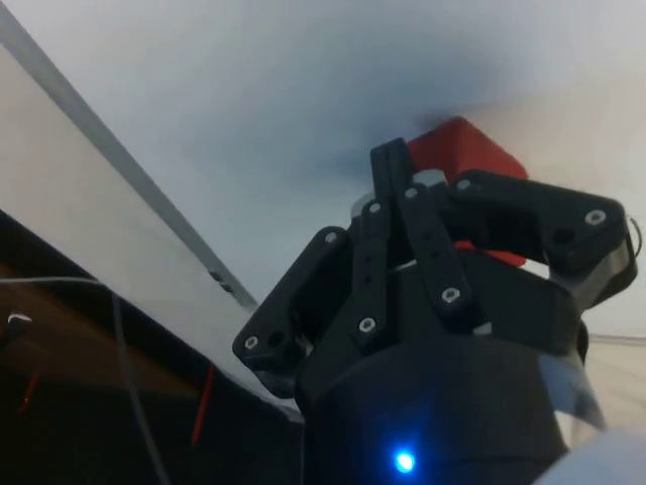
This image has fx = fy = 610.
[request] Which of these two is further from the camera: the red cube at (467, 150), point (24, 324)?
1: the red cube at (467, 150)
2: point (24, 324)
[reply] 2
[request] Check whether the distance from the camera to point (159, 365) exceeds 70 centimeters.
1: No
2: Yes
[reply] 2
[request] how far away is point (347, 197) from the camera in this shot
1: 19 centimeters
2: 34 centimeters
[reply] 2
